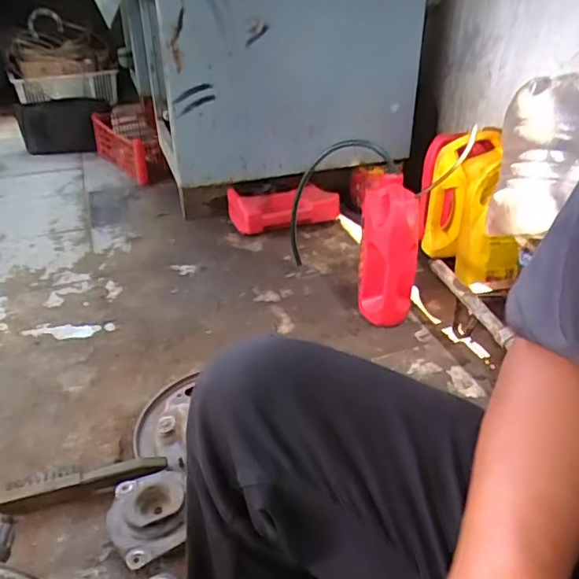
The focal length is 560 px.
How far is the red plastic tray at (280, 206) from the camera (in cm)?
145.8
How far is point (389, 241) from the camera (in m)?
1.106
